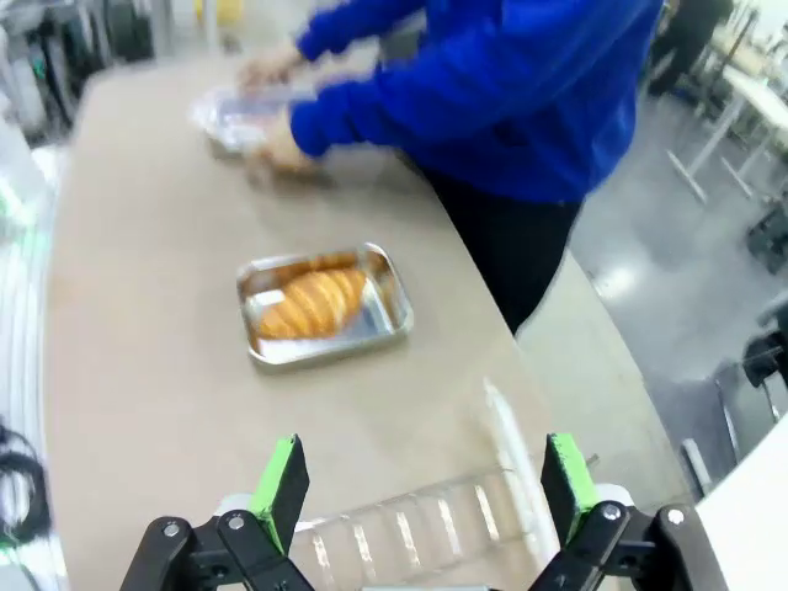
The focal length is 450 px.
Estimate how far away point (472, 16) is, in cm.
42.3
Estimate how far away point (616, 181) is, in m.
2.39
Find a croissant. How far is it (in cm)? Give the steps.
Pixel: (321, 301)
Edges: (266, 309), (361, 300)
Apparent span = √((361 - 266)² + (309 - 300)²) = 95 px
True span ≈ 11.4 cm
Distance from the camera = focal length · true span / apparent span = 450 · 11.4 / 95 = 54.0 cm
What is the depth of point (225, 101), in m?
0.67
